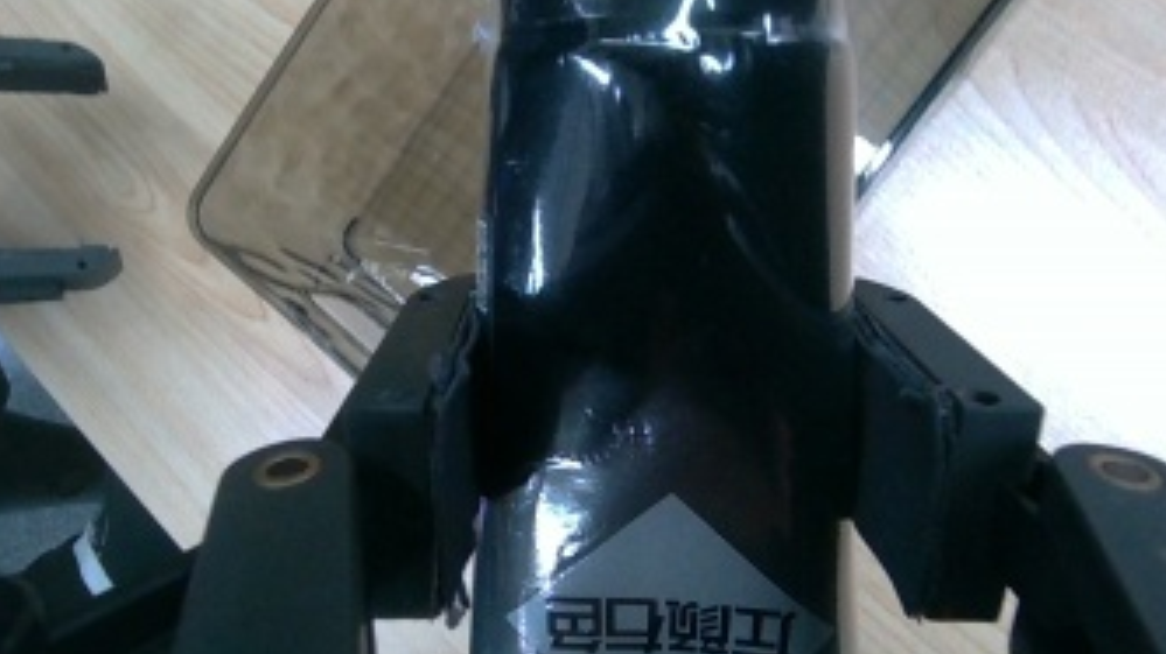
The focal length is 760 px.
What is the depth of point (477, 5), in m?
0.286
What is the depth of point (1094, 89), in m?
0.227
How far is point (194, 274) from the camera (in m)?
0.317
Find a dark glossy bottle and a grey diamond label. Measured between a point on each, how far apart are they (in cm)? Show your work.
Dark glossy bottle: pixel (667, 452), depth ≈ 7.6 cm
Grey diamond label: pixel (667, 624), depth ≈ 7.7 cm
Gap in the image plane ≈ 1.8 cm
Depth gap = 7.7 − 7.6 = 0.1 cm
Distance = √(gap in the image plane² + depth gap²) = √(1.8² + 0.1²) = 1.8 cm
